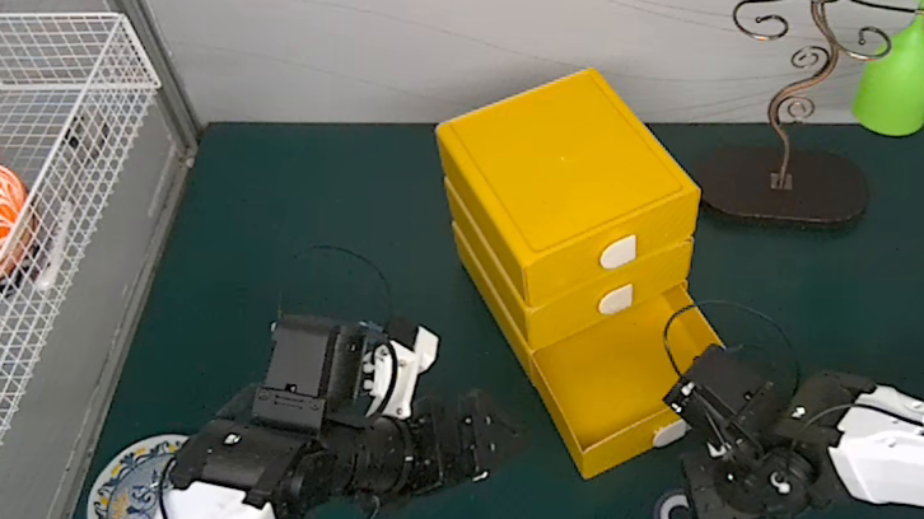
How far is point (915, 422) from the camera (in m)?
0.581
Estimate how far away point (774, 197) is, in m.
1.156
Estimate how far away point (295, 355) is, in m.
0.635
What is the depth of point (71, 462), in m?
0.996
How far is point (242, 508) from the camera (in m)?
0.539
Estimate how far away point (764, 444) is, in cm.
65.2
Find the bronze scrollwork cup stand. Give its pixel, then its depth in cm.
(782, 183), 116.1 cm
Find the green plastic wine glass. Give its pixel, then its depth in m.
(894, 83), 0.962 m
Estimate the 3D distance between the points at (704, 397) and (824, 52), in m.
0.453
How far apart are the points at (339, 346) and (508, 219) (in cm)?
24.4
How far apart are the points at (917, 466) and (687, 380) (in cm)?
19.0
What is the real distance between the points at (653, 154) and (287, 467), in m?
0.475
